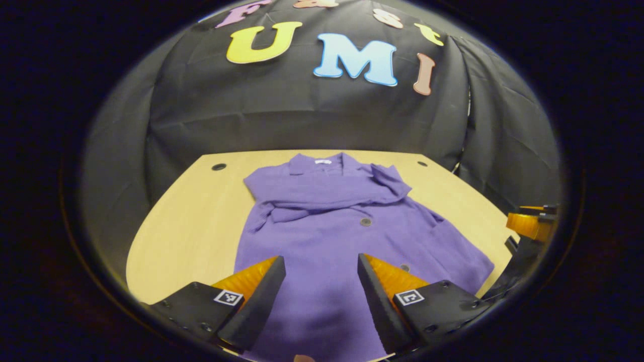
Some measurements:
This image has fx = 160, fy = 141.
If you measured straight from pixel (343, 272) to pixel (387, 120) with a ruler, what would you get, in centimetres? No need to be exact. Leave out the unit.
75
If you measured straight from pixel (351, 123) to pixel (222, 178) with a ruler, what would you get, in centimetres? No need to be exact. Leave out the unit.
58
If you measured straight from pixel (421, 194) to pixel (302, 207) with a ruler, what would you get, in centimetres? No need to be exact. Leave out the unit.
38
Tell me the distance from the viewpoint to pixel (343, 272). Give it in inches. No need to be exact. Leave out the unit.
8
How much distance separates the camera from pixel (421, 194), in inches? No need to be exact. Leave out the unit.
17
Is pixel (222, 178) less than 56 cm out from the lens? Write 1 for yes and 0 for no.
1
